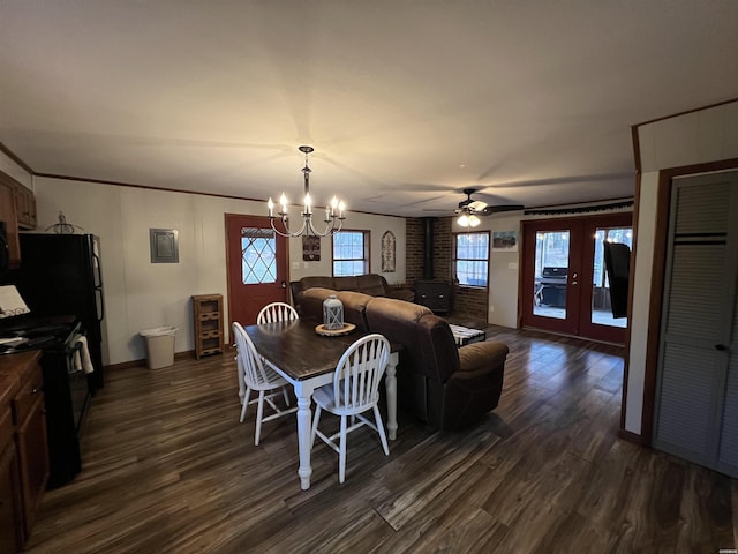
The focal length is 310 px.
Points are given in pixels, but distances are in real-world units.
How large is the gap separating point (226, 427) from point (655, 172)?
3.90m

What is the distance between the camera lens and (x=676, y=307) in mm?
2207

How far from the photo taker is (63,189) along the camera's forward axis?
3.52m

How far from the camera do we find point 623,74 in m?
1.53

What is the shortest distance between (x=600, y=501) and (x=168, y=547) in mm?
2456

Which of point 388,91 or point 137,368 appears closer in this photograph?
point 388,91

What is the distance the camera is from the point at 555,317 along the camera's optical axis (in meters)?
5.69

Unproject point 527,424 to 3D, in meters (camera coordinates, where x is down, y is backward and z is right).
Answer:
(1.30, -2.73, 1.40)

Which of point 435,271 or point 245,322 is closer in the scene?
point 245,322

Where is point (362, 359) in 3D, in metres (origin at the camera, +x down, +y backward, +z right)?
(0.56, -2.10, -0.04)

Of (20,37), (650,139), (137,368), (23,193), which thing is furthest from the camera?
(137,368)

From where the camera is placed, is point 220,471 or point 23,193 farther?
point 23,193

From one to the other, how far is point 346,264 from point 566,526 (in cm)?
519

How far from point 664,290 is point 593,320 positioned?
3.47 meters

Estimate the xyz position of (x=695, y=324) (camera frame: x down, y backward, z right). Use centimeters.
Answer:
(33, -214, 226)

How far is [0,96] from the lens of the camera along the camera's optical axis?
1.70 metres

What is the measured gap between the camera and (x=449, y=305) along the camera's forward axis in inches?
275

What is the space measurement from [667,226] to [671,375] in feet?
3.54

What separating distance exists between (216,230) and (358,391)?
3.58m

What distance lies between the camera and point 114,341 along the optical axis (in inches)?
153

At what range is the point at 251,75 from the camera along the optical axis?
1543 mm

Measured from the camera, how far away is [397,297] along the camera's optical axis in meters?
6.53

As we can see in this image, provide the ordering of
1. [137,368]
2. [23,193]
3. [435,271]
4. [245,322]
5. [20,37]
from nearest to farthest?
[20,37]
[23,193]
[137,368]
[245,322]
[435,271]
